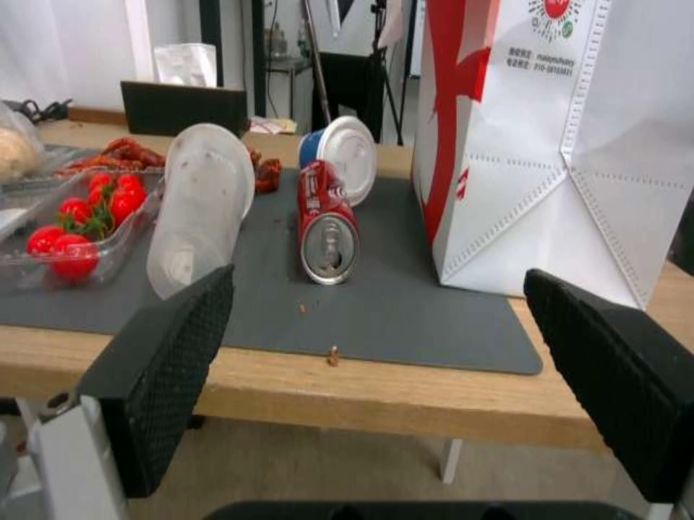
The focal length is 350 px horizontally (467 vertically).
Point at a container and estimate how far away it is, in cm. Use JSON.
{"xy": [210, 178], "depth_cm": 31.1}
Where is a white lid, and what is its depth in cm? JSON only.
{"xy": [348, 146], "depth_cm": 45.9}
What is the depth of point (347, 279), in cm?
34.1
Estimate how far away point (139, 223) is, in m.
0.347
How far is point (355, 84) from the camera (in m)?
2.633
